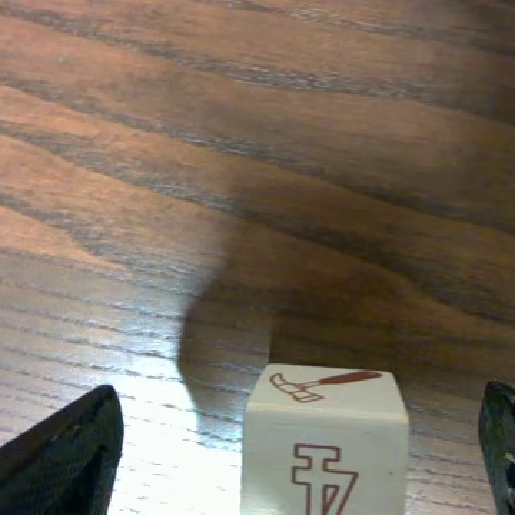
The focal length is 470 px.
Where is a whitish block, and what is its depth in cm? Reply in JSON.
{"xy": [326, 415], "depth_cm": 8.3}
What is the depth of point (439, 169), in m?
0.110
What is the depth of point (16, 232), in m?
0.121
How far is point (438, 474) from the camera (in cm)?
11.3
